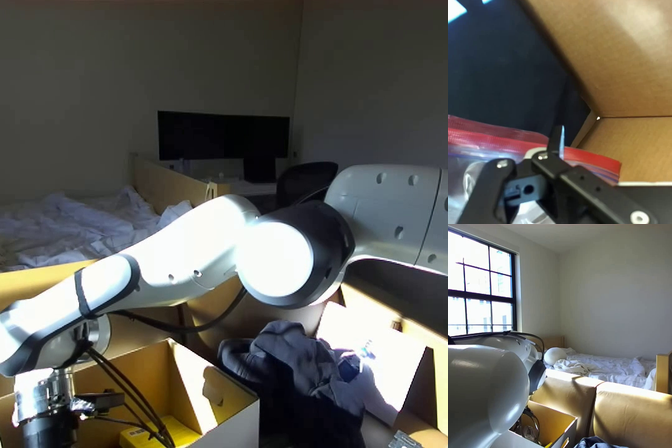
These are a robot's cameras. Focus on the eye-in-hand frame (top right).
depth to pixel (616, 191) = 8.2 cm
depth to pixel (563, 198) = 9.5 cm
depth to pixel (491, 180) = 9.9 cm
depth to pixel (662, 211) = 7.9 cm
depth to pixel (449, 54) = 20.1 cm
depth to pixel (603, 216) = 7.3 cm
